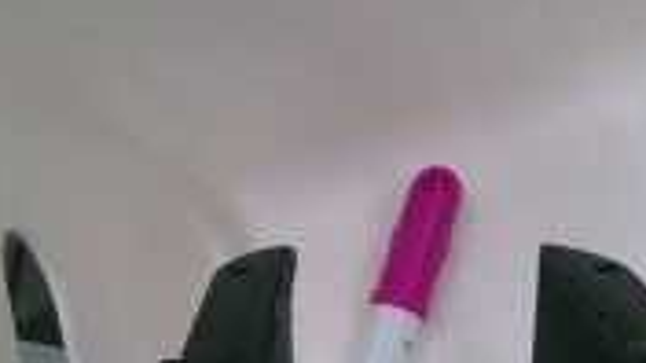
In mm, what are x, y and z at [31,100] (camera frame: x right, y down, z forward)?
(-61, -17, 170)

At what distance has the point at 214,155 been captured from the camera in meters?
0.228

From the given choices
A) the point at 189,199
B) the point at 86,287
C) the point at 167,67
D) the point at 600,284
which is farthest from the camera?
the point at 189,199

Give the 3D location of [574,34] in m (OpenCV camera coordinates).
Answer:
(0.074, -0.043, 0.238)

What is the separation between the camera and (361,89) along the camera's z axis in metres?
0.228

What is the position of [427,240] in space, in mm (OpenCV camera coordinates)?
(31, 17, 234)

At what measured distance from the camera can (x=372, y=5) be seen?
0.206 meters

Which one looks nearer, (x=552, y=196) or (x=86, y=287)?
(x=86, y=287)

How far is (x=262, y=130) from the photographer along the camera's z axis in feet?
0.747

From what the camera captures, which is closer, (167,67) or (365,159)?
(167,67)

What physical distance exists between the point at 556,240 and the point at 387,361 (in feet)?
0.205

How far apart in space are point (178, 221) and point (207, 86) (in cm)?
4.1

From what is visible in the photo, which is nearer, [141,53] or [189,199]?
[141,53]

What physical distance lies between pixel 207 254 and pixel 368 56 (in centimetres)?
7.3

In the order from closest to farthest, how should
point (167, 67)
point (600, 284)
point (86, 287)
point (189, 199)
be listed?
point (600, 284), point (86, 287), point (167, 67), point (189, 199)

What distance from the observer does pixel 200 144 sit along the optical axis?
22.2 cm

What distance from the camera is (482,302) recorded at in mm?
232

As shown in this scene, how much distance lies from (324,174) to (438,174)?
0.035 m

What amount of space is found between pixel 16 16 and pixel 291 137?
92 millimetres

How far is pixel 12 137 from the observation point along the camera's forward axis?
16.4 centimetres

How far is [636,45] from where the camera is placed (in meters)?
0.247

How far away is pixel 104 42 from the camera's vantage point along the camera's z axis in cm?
17.9

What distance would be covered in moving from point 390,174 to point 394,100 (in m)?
0.026
